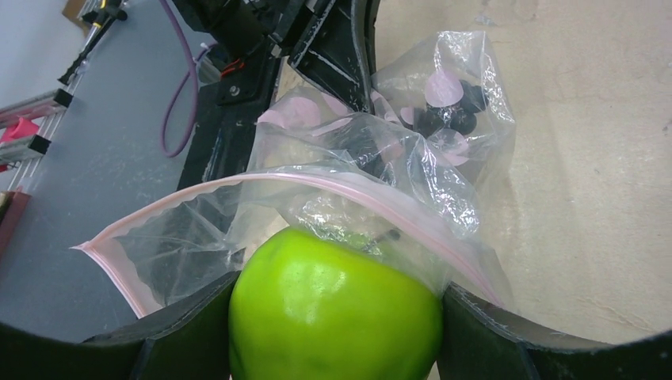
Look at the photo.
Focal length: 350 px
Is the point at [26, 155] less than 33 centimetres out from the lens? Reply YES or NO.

NO

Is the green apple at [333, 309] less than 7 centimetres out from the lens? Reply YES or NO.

NO

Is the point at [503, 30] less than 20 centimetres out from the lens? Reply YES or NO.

NO

